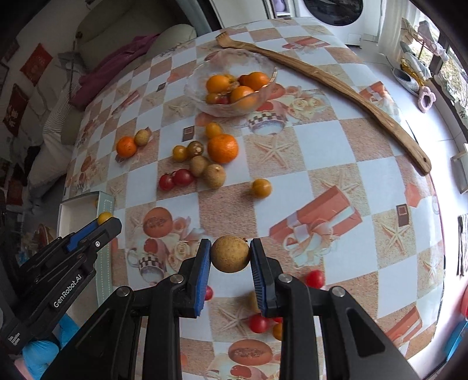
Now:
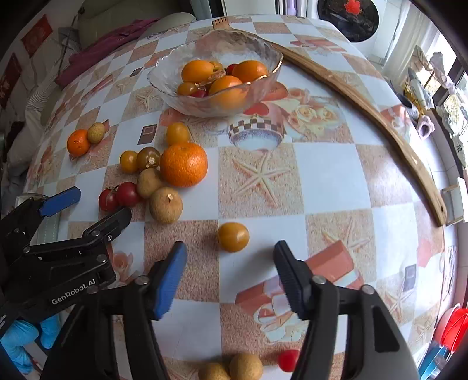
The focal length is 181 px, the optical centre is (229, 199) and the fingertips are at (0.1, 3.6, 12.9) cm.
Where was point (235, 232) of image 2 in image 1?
[262, 184]
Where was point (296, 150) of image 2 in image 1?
[295, 130]
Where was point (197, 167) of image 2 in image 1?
[233, 148]
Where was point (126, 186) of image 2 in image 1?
[181, 170]
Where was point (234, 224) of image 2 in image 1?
[261, 179]
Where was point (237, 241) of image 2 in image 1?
[264, 189]
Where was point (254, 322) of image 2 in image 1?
[284, 250]
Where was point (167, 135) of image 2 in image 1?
[206, 131]
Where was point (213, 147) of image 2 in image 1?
[239, 136]
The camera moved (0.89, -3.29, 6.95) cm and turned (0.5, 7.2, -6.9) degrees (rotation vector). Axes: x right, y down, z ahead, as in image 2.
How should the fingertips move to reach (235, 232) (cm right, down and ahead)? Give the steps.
Same point in image 1: (262, 184)
Lens distortion: small
Corrected for the turn = (262, 184) rotated by (-0.5, -7.2, 6.9) degrees = (240, 188)
Disparity in y = 188 - 232 = -44 px
Pixels from centre = 188 - 199 = -11 px
Depth = (focal length * move down - pixels from centre * move ahead) / disparity = (181 * (-3.29) - (-11) * 6.95) / (-44) = (-595.49 - (-76.45)) / (-44) = -519.04 / (-44) = 11.8 cm
Right of the camera = (x - centre x) * depth / focal length = (235 - 229) * 11.8 / 181 = 0.4 cm
Down from the camera = (y - centre y) * depth / focal length = (232 - 199) * 11.8 / 181 = 2.2 cm
Offset = (right, down, depth) - fingertips = (0.4, 2.2, 11.8) - (0.1, 3.6, 12.9) = (0.3, -1.4, -1.1) cm
Between the fingers? maybe
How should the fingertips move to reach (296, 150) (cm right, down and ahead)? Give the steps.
Same point in image 1: (295, 130)
Lens distortion: too large to triangulate
Depth ~ 14.4 cm
Right of the camera ~ 5.7 cm
Down from the camera ~ -4.2 cm
Offset = (right, down, depth) - fingertips = (5.7, -4.2, 14.4) - (0.1, 3.6, 12.9) = (5.6, -7.8, 1.5) cm
Between the fingers? no
